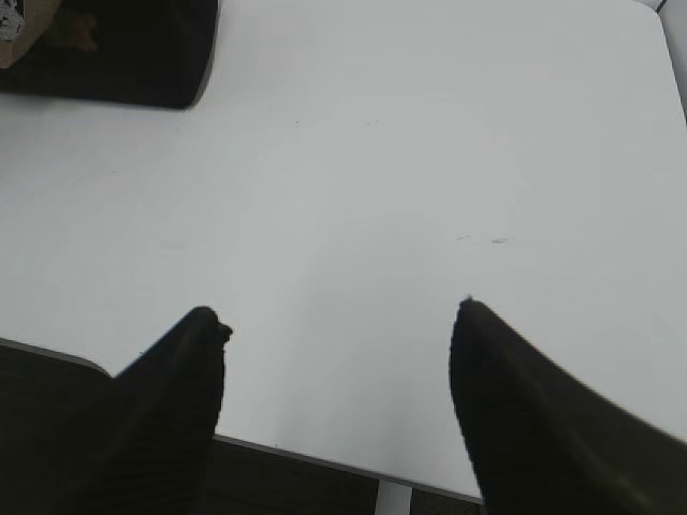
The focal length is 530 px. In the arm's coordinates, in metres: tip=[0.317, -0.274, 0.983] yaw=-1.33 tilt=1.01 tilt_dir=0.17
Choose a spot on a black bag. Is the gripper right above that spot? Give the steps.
Black bag: at (119, 55)
Going straight down, the gripper lands at: (294, 489)
Offset right in the image ≈ -0.144 m
Offset up in the image ≈ 0.296 m
Image right, in the arm's axes = (cos(yaw), sin(yaw)) = (cos(-1.33), sin(-1.33)) = (0.238, -0.971)
Image up, in the arm's axes = (-sin(yaw), cos(yaw)) = (0.971, 0.238)
Move = offset right × image right + offset up × image up = -0.144 × (0.238, -0.971) + 0.296 × (0.971, 0.238) = (0.253, 0.210) m
New position = tip + move = (0.317, -0.274) + (0.253, 0.210) = (0.570, -0.064) m
Distance to move = √(0.253² + 0.210²) = 0.329 m
Lined up (within 0.02 m)? 0.329 ≥ 0.02, so no
